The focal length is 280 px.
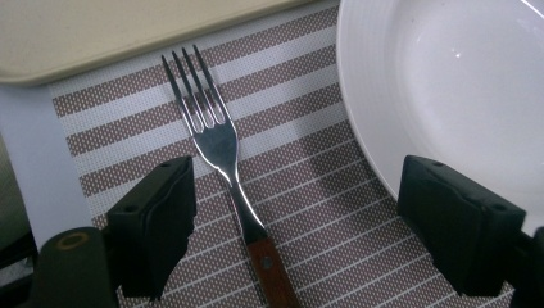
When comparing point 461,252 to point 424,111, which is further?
point 424,111

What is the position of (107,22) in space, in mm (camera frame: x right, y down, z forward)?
(-92, -74, 155)

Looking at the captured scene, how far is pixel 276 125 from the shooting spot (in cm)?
16.0

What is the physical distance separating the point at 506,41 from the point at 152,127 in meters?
0.222

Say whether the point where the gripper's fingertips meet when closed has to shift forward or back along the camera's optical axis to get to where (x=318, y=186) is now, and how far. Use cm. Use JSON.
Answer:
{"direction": "forward", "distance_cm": 4.6}

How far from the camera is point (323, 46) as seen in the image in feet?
0.556

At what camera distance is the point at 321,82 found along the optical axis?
166 millimetres

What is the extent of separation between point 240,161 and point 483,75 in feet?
0.521

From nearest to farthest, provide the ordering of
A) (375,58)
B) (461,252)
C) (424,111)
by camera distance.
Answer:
(461,252) < (375,58) < (424,111)

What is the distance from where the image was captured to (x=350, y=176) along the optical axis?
16.1 cm

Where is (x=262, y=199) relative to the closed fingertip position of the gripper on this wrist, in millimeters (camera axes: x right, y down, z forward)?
(-14, 19, 42)

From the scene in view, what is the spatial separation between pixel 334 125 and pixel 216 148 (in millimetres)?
69

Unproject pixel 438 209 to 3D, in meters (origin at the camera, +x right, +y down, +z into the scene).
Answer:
(0.046, 0.016, 0.077)

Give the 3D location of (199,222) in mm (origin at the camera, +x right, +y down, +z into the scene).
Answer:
(-39, 37, 149)

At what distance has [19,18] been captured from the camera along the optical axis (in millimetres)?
151

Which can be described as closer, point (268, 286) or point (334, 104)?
point (268, 286)

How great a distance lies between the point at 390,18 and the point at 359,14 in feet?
0.069

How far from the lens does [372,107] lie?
0.443 ft

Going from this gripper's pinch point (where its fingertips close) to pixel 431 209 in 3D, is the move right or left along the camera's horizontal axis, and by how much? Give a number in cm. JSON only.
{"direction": "right", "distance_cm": 3.7}

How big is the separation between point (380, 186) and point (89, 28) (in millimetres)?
187

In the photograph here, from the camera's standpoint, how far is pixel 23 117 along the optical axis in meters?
0.146

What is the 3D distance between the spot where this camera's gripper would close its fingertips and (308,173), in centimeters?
4.8

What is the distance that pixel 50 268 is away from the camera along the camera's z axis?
0.176 feet

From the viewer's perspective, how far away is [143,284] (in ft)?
0.222

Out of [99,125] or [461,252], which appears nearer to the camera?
[461,252]

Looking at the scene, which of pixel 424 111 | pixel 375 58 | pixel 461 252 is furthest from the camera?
pixel 424 111
